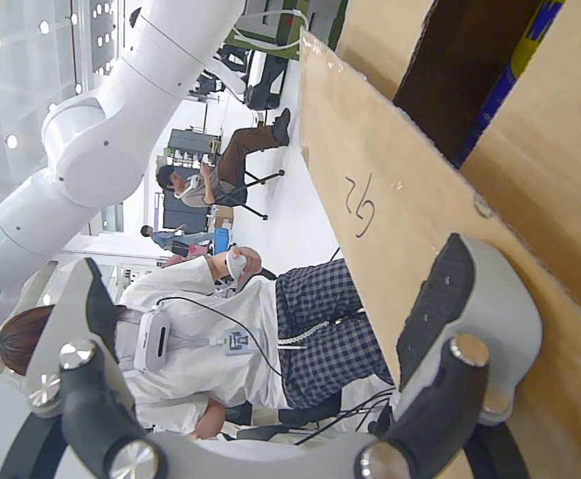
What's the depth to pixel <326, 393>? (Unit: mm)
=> 854
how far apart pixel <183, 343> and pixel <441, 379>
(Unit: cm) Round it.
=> 94
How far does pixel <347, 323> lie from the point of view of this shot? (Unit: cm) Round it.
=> 84
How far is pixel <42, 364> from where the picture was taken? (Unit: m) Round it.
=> 0.08
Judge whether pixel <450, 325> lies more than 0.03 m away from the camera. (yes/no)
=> yes
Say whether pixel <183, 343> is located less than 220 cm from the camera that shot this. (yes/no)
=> yes
